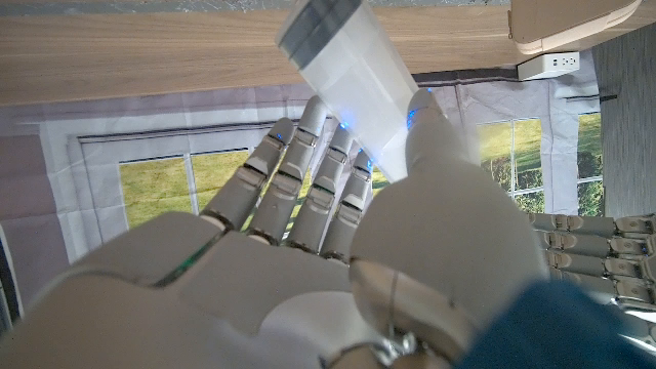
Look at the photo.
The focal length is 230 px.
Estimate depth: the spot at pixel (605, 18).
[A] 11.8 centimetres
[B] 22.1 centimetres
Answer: [B]
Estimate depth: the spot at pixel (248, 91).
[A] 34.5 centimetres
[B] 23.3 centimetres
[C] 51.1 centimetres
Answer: [C]
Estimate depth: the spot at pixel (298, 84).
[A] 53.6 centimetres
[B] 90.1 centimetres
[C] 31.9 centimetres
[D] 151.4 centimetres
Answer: [A]
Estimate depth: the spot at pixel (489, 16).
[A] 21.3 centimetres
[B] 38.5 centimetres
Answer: [B]
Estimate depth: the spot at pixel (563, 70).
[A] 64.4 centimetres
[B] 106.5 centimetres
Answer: [A]
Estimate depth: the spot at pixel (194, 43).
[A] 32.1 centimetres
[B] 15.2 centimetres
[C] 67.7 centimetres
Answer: [A]
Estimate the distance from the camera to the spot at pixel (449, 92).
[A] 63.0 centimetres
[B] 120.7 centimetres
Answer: [A]
